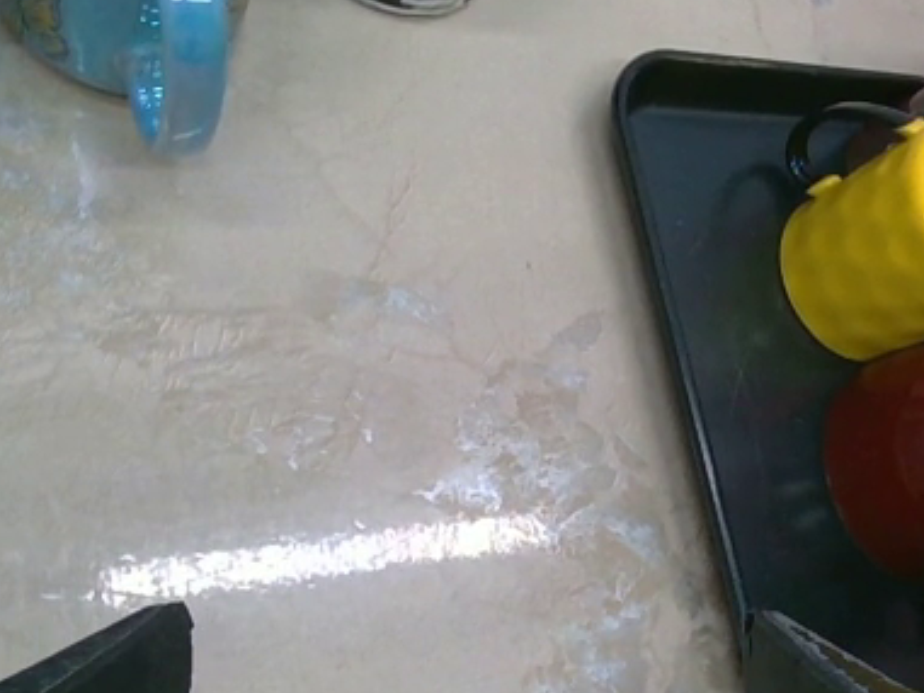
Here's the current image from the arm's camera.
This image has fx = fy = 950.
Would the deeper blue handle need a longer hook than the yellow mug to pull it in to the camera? No.
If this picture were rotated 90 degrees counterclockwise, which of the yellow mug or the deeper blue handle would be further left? The deeper blue handle.
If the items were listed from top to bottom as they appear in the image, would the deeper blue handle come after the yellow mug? No.
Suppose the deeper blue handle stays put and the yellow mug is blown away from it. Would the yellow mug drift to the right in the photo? Yes.
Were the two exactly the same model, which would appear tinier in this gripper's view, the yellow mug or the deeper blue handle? The yellow mug.
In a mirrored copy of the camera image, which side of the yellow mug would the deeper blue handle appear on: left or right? Right.
